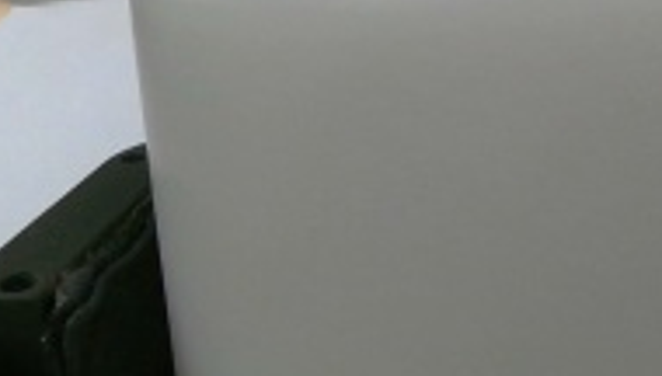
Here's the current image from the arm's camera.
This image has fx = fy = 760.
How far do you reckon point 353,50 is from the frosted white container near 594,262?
~2.5 cm
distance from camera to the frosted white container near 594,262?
~5.8 cm
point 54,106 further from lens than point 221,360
Yes
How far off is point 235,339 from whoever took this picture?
~6.9 cm
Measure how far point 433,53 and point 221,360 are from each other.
~3.4 cm
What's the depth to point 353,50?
~5.7 cm
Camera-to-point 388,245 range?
~6.1 cm
